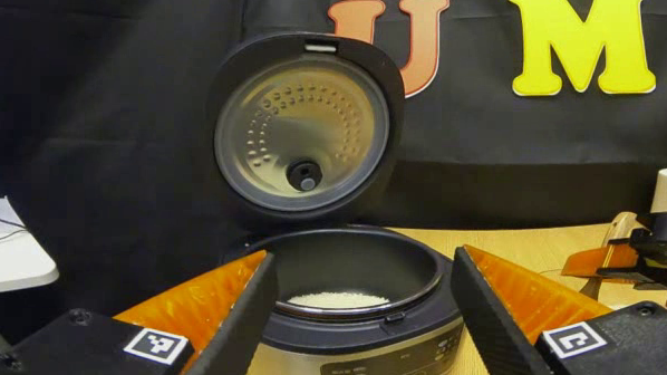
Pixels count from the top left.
### What distance is point [378, 59] from the camera at? A rough figure will do.
roughly 308mm

### Give the range difference of point [75, 44] relative to point [484, 259]. A rough figure will do.
roughly 483mm

### how far apart point [378, 59] and point [534, 262]
A rough figure will do.
roughly 486mm

### Now find how far point [484, 259] is from point [170, 61]. A rough figure will do.
roughly 897mm

### At what distance from the camera does point [534, 262] appear? A rough figure will do.
roughly 541mm

### Need depth of point [415, 266] from the camera. A rough figure will do.
roughly 352mm

### In three-dimensional space, how far apart are point [415, 266] and point [334, 117]? A rough figure will do.
roughly 193mm

### What's the z-distance of point [170, 61] from the camera? A rough figure will do.
roughly 785mm

